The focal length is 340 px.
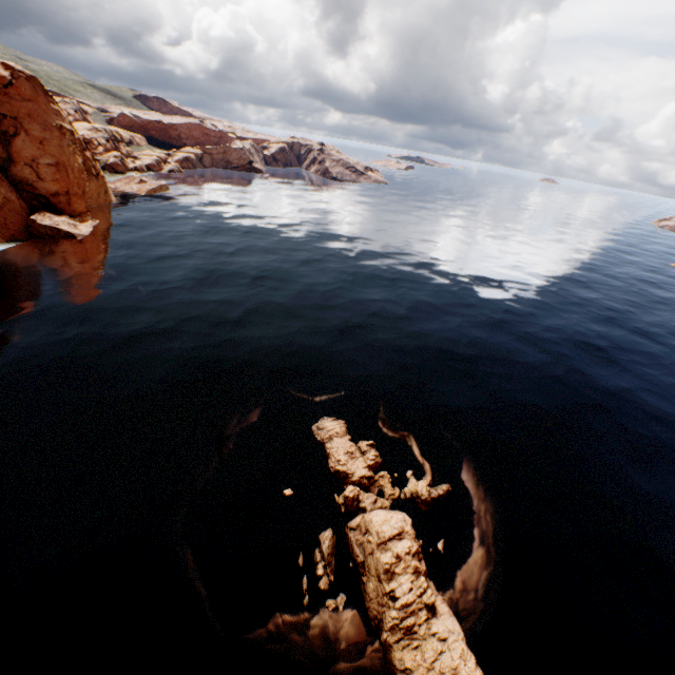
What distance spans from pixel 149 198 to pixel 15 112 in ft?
80.4

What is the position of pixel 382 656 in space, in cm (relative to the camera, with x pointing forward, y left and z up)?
(1435, -191, -1357)

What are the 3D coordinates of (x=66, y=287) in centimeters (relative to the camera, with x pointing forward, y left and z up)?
(3619, 2901, 537)

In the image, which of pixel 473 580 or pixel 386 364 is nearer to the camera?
pixel 473 580

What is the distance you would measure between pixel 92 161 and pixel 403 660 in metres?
77.2

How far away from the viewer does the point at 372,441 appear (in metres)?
23.3

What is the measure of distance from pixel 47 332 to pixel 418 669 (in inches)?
1390

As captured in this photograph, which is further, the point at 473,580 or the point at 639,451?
the point at 639,451

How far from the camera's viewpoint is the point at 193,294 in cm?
3856

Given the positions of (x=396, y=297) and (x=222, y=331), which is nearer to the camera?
(x=222, y=331)

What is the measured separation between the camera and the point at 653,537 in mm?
20766

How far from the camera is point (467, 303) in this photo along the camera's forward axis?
47.4 metres

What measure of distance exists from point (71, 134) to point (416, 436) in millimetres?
67240

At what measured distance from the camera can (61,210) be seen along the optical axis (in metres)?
52.8

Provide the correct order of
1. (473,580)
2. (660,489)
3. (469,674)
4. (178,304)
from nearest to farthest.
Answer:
(469,674) → (473,580) → (660,489) → (178,304)

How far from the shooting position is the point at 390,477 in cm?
2183

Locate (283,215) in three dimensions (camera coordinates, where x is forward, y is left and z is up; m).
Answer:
(73.94, 11.90, 26.69)

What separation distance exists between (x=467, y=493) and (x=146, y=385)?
2413 centimetres

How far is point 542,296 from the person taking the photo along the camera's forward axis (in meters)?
53.6

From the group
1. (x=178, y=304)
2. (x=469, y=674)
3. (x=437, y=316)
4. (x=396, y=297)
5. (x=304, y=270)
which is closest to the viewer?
(x=469, y=674)

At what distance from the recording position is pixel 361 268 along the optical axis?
53.1m

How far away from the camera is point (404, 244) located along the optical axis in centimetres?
6806

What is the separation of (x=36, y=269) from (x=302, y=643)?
150 feet
